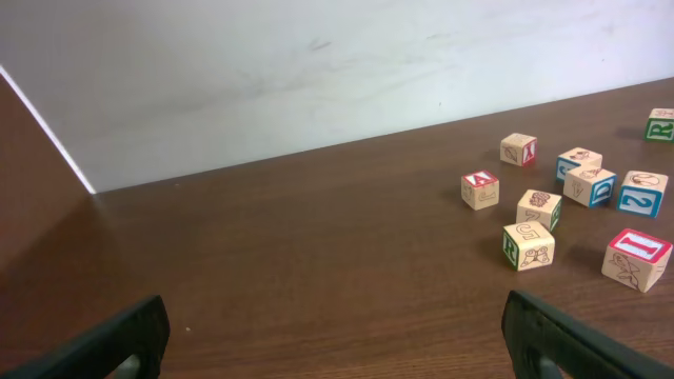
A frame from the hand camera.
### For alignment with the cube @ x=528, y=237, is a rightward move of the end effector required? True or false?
true

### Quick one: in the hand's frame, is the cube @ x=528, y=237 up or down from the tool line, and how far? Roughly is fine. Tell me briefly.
It's 92 mm down.

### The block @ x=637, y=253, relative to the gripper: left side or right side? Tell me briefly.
Right.

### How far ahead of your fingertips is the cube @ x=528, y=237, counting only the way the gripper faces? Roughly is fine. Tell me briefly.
Close to 174 mm.

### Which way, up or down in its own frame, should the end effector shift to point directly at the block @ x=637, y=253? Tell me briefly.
It's down in the gripper's frame.

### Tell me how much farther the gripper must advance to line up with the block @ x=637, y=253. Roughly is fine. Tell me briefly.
About 138 mm.

